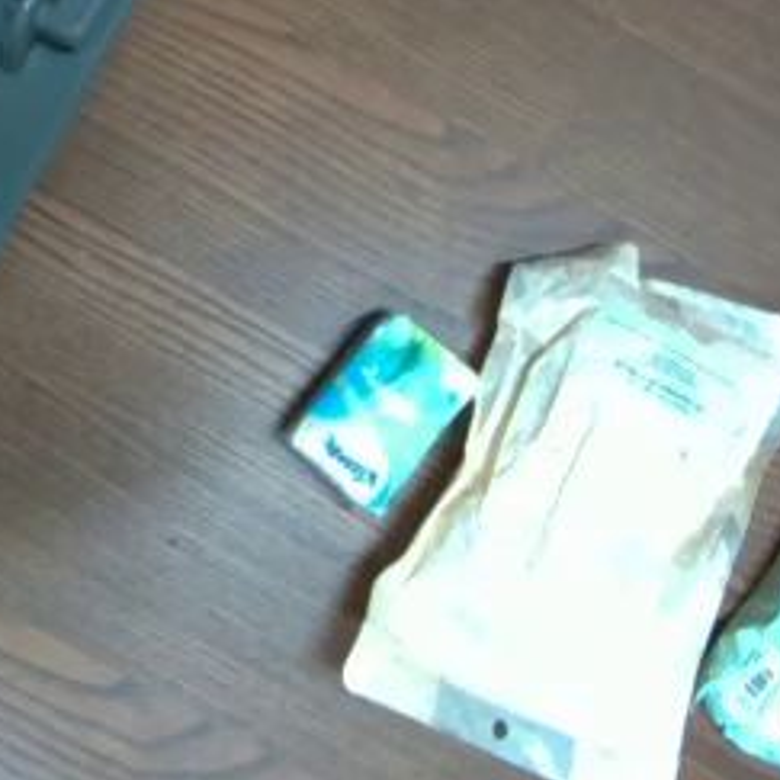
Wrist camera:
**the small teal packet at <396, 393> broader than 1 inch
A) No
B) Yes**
B) Yes

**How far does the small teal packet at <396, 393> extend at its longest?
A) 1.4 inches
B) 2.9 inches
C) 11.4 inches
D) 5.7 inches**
B) 2.9 inches

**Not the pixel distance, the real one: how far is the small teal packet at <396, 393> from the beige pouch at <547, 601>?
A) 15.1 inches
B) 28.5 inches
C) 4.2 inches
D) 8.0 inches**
C) 4.2 inches

